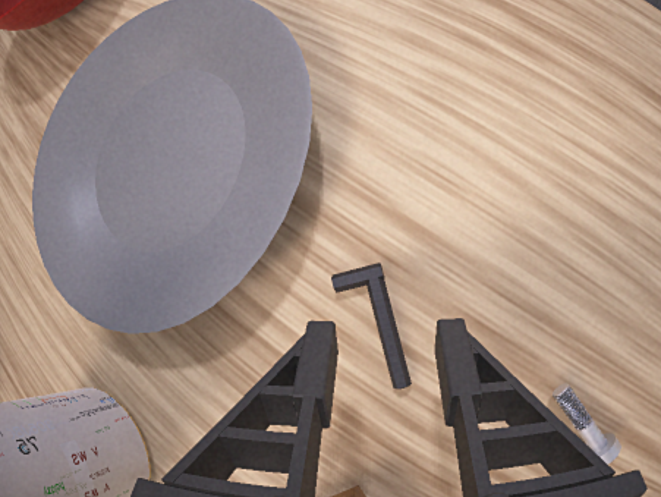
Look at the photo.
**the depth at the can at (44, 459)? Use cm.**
11.4 cm.

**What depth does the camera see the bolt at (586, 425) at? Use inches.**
4.8 in.

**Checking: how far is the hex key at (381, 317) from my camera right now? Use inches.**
5.9 in.

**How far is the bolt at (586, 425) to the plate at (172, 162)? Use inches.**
8.5 in.

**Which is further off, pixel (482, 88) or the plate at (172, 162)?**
The plate at (172, 162).

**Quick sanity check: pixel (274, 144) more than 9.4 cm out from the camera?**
Yes.

